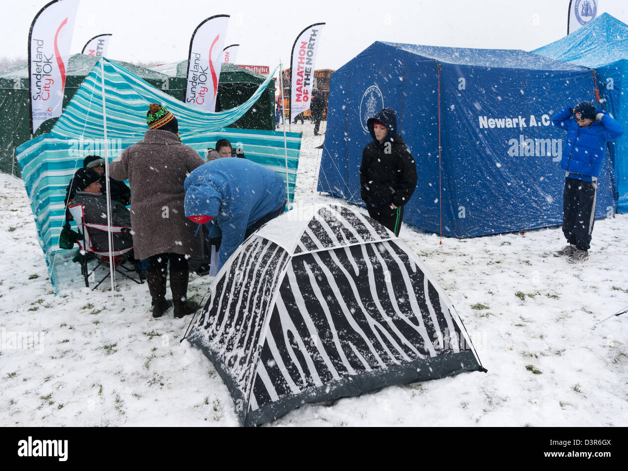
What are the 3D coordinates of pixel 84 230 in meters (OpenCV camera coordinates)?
(-2.38, -0.06, 4.32)

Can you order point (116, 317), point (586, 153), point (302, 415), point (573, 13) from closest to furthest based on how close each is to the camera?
point (302, 415) < point (116, 317) < point (586, 153) < point (573, 13)

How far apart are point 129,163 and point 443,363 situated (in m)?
3.01

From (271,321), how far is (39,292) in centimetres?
324

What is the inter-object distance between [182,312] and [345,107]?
18.4 ft

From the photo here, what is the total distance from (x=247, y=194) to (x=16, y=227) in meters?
5.39

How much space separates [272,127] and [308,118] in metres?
16.9

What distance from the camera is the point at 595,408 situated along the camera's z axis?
259cm

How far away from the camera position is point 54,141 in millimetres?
4545

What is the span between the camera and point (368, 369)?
2750 mm

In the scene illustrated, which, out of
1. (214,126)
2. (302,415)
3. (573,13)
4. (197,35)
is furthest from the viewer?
(573,13)

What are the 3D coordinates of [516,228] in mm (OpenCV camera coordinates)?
(3083, -105, 6361)

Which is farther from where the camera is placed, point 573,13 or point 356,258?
point 573,13

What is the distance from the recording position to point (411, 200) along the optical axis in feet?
21.7

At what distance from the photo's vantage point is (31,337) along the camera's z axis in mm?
3519

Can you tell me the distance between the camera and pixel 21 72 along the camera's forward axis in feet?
35.5

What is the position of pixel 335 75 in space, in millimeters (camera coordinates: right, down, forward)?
(424, -3186, 8305)

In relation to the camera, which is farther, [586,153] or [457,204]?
[457,204]

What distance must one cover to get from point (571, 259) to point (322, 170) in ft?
17.2

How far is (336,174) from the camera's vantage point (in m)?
8.67

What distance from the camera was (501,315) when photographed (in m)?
3.81

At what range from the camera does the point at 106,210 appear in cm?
440

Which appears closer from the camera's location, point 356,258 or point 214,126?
point 356,258
